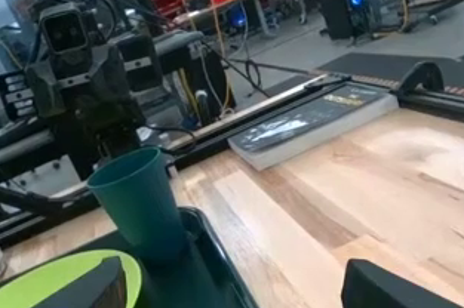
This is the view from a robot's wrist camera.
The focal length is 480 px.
Prompt: How much is the width of the cup?
Response: 6.4 cm.

Prompt: Tell me the actual length of the cup.
Response: 12.1 cm.

